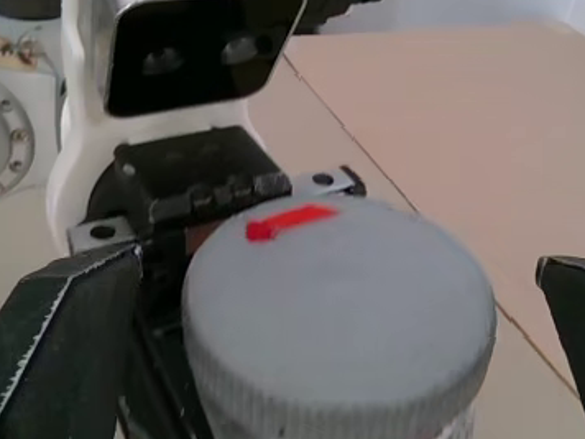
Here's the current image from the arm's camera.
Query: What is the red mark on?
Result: The red mark is on top of the round grey lid.
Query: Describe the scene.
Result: A round grey lid with ridged sides and a red mark on top sits between the dark jaws of a gripper. Behind it is a black and white mechanical part with a glossy dark panel. The surface beyond is pale and pinkish-beige, with a thin dark line running across it.
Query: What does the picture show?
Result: It shows a close-up of a grey ridged lid with a red mark, between dark gripper jaws and in front of black and white machinery.
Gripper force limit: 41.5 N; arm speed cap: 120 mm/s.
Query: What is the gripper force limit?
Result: The gripper force limit is 41.5 N.
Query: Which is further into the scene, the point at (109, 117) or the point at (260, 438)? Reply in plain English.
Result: The point at (109, 117) is further away.
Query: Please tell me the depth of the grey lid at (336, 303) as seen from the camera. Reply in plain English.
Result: It's 0.097 m away.
